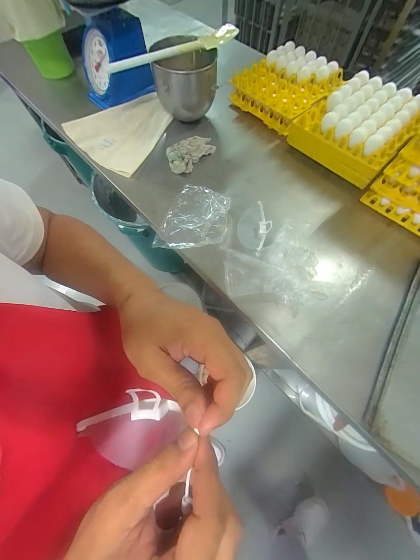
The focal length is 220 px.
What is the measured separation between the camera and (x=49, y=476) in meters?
0.168

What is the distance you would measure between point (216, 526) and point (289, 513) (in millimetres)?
1347

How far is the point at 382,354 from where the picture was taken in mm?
479

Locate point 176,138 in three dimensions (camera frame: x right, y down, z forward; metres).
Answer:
(-0.116, -0.496, 0.766)

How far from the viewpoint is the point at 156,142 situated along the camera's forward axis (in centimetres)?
78.1

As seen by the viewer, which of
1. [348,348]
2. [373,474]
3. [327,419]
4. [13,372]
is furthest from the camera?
[373,474]

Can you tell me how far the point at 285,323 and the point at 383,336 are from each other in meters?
0.221

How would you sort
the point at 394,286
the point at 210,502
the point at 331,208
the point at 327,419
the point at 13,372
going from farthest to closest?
the point at 327,419
the point at 331,208
the point at 394,286
the point at 13,372
the point at 210,502

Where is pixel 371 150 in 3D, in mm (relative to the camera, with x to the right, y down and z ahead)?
(433, -350, 587)

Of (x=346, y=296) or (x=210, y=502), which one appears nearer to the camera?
(x=210, y=502)

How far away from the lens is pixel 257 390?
1.296 meters

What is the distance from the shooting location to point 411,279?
0.541 metres

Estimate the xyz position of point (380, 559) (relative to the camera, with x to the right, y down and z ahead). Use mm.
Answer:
(1104, 1806, 1412)

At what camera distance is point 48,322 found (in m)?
0.192

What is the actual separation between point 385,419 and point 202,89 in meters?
0.983

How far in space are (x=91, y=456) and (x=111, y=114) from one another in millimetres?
1023

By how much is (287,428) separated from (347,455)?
33.6 centimetres

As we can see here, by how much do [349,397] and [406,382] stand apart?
0.409 ft

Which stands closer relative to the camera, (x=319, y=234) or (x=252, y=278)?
(x=252, y=278)

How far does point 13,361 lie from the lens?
157mm

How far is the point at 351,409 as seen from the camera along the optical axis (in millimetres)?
439

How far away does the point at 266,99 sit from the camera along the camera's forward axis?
0.738m

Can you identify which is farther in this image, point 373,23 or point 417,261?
point 373,23
